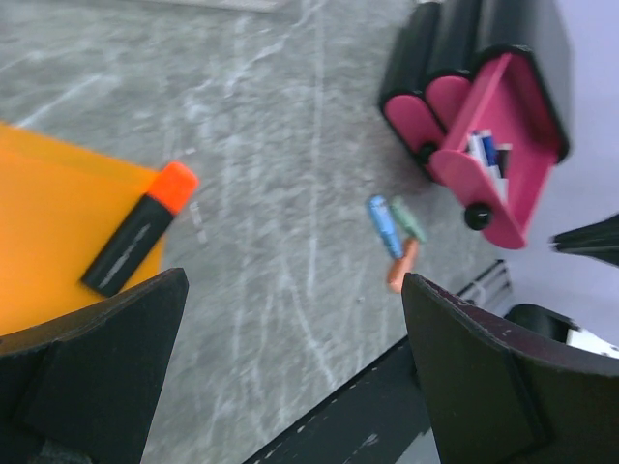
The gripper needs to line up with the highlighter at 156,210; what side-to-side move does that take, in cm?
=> 10 left
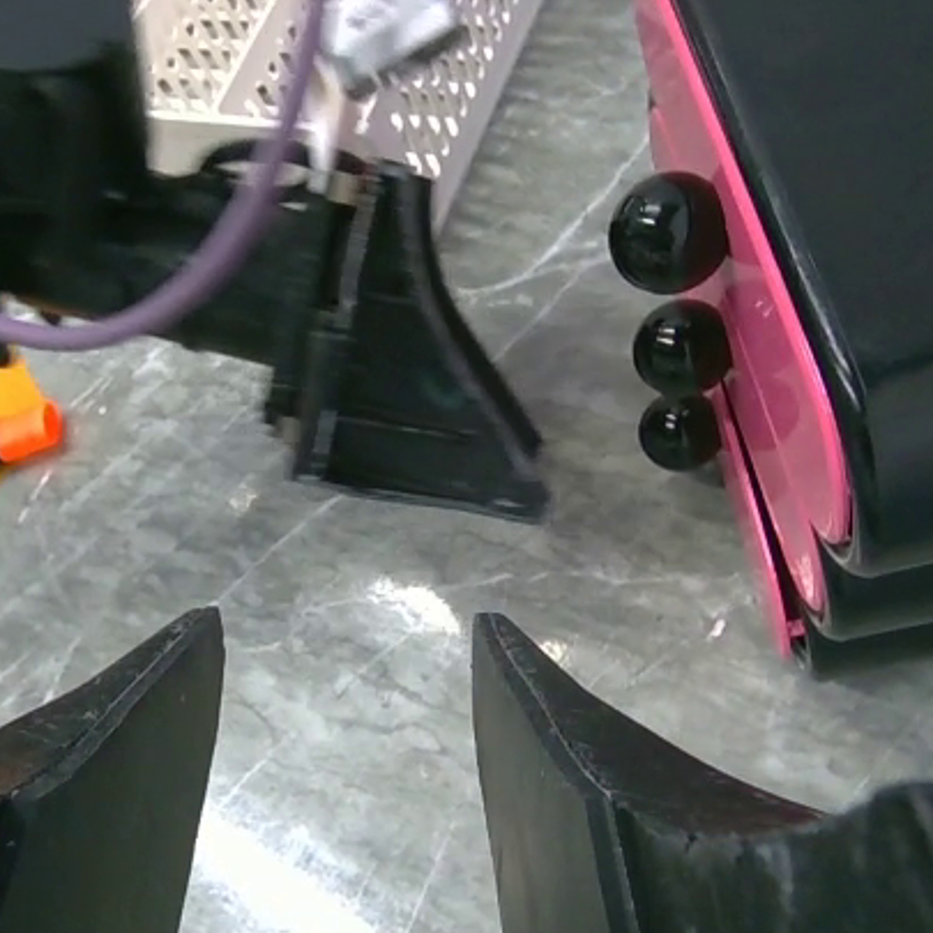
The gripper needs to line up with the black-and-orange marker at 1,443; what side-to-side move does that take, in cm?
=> 20 left
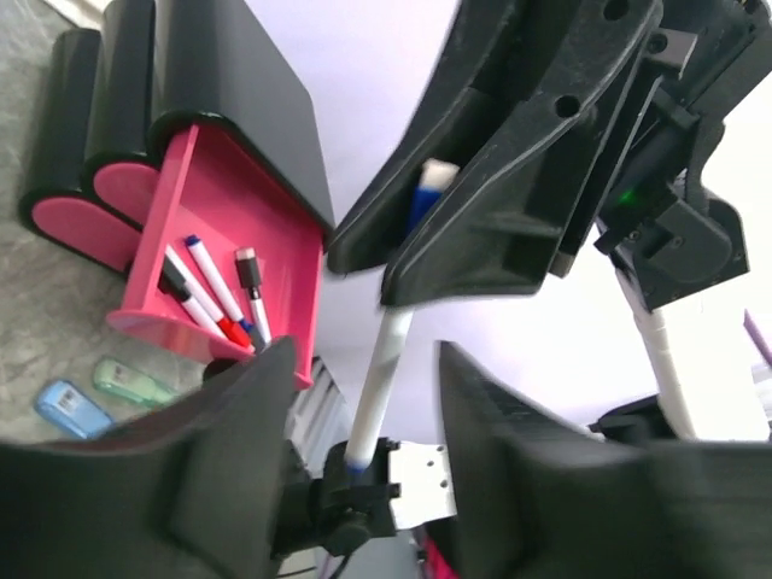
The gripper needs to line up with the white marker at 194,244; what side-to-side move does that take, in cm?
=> 13 left
